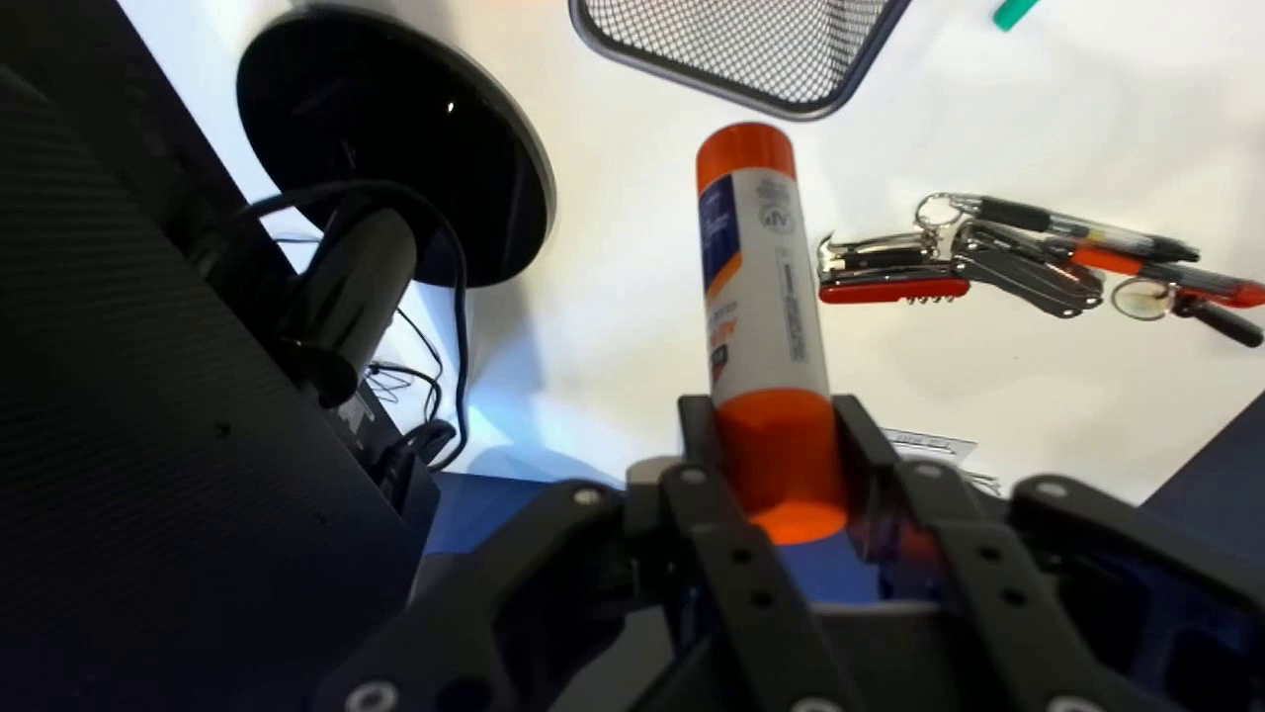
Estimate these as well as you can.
Does the glue stick at column 766, row 277 measure less than 1 cm from side to side?

no

